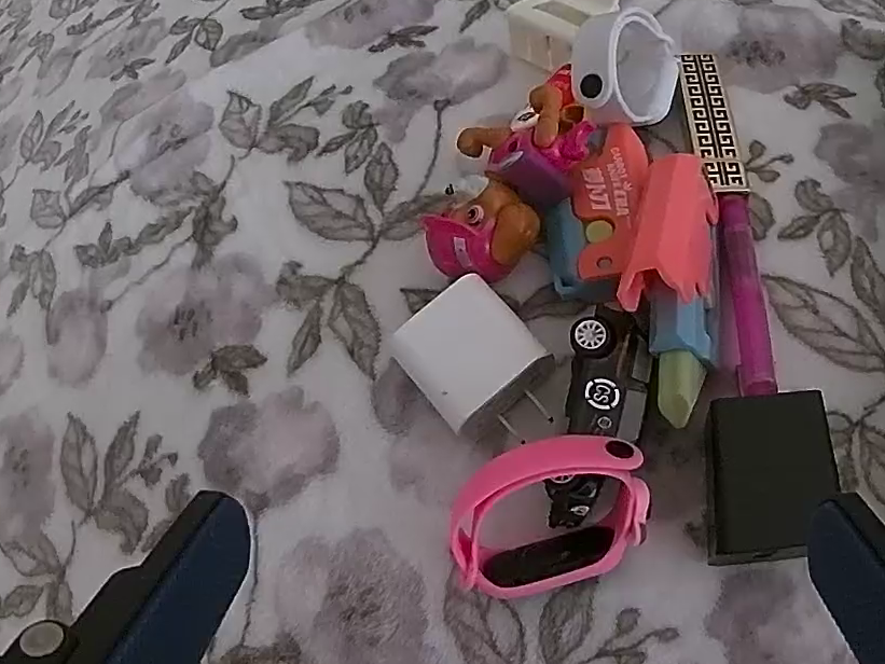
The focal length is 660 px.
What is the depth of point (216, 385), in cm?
26.2
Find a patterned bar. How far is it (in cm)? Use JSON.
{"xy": [717, 124], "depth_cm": 26.6}
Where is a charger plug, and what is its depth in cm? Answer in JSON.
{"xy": [469, 361], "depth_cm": 22.3}
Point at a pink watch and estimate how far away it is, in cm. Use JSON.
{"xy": [550, 517], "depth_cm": 20.1}
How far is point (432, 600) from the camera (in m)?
0.213
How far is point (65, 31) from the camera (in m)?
0.438
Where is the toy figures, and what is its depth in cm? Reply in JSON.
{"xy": [496, 194], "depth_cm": 24.2}
